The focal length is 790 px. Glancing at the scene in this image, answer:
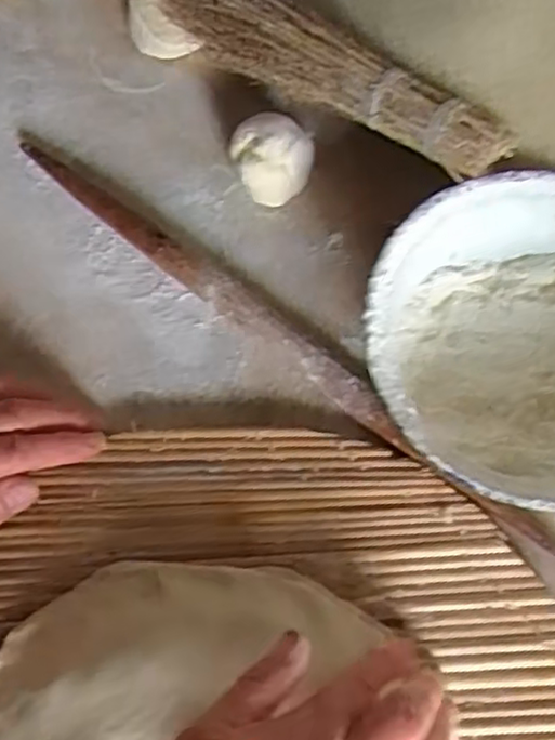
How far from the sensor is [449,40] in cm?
40.7

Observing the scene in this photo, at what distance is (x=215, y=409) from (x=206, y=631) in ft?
0.38

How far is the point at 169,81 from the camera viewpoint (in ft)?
1.68

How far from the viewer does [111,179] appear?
495 millimetres

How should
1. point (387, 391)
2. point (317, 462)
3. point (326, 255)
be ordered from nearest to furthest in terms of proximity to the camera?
point (387, 391) < point (317, 462) < point (326, 255)

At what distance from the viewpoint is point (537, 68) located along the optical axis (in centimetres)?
38.4

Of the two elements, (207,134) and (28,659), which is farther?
(207,134)

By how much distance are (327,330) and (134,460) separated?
13.0cm

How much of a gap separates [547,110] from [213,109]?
0.21m

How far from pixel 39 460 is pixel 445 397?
0.708 feet

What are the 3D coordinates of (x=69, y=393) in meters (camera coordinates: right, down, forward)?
(-0.117, 0.013, 0.455)

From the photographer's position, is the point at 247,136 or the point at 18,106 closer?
the point at 247,136

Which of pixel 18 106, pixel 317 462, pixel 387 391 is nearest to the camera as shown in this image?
pixel 387 391

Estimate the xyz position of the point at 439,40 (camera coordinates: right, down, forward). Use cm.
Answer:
(8.8, -17.8, 41.3)

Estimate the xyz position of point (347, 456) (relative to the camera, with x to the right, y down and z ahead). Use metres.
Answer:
(0.038, 0.046, 0.424)

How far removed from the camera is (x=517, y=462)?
1.313ft

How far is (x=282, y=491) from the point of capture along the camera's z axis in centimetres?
41.9

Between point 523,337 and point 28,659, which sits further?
point 523,337

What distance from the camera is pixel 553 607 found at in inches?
15.60

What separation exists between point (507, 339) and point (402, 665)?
0.606ft

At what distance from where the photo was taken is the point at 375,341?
0.39 m

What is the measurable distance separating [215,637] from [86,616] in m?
0.07

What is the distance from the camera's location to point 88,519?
42.0cm
